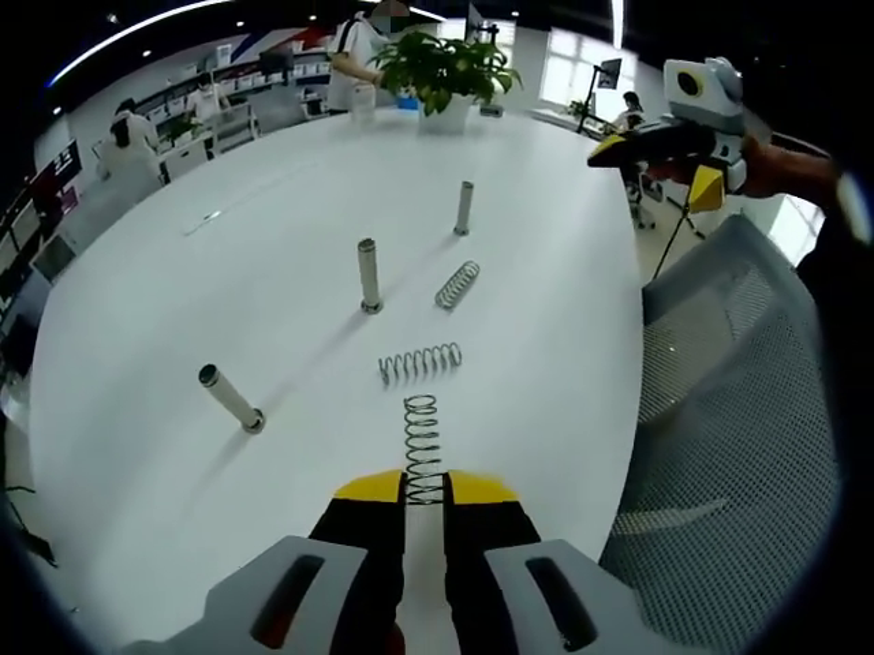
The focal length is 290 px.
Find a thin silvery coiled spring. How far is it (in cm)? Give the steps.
Location: (441, 358)
Opposite edges: (379, 373), (460, 352)
Size in pixels = sqrt((460 - 379)**2 + (373 - 352)**2) = 84 px
Real size ~ 5.6 cm
Depth = focal length * real size / size in pixels = 290 * 5.6 / 84 = 19.3 cm
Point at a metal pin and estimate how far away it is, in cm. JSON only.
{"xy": [250, 416], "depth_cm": 14.2}
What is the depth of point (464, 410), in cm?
17.0
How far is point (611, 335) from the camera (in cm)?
21.7
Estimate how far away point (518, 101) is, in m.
3.628
